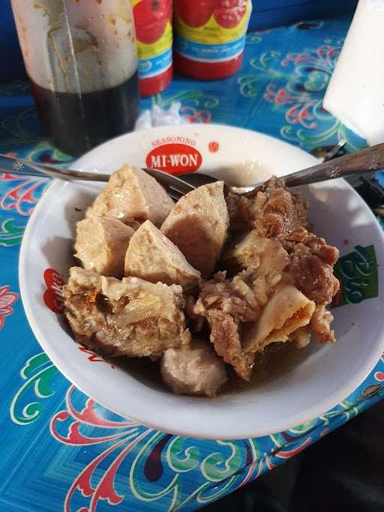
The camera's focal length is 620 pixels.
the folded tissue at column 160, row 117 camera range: 0.449m
